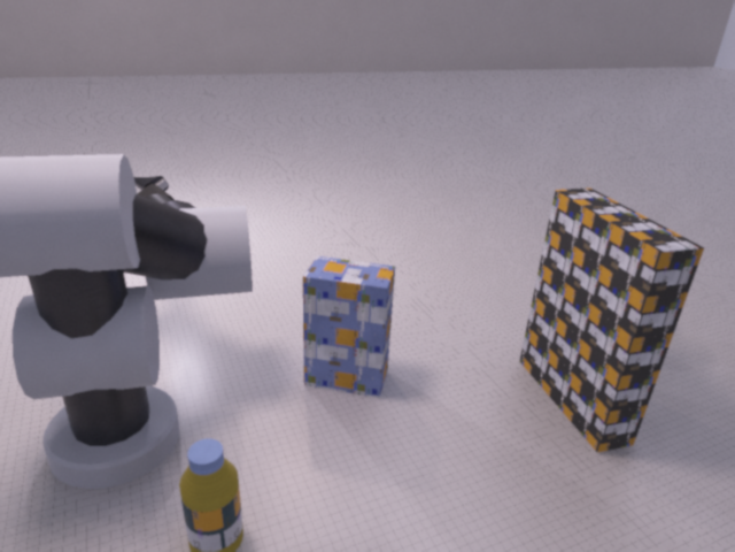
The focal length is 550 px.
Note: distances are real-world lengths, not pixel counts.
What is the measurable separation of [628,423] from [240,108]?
2092mm

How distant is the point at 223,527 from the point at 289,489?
105mm

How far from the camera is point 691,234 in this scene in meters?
1.296

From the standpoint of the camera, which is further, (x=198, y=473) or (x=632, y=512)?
(x=632, y=512)

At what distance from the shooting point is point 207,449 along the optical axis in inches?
19.16

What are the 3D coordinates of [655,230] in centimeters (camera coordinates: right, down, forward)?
(30.5, -4.8, 58.3)

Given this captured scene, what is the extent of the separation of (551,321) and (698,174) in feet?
4.470

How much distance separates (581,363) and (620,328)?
0.292 feet

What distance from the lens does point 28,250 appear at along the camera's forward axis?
45.9 centimetres

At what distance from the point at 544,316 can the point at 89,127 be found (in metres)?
1.820

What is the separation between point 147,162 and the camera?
1.608 meters

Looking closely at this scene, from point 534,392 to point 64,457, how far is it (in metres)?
0.574

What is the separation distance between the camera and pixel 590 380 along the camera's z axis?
2.158 feet

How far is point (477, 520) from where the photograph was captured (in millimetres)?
568

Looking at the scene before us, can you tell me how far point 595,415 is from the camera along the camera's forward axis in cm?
65.5

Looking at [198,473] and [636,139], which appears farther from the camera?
[636,139]

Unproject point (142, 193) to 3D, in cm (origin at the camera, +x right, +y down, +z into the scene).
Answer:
(-30.7, -11.2, 75.3)

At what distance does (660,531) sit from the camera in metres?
0.565

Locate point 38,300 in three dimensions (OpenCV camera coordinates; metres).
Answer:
(-0.306, 0.023, 0.511)

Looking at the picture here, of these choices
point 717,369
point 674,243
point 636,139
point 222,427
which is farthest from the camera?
point 636,139

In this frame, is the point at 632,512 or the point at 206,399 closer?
the point at 632,512

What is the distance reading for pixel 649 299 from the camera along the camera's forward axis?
561 mm

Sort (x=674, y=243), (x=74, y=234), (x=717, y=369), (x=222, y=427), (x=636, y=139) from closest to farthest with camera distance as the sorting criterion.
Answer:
(x=74, y=234) → (x=674, y=243) → (x=222, y=427) → (x=717, y=369) → (x=636, y=139)
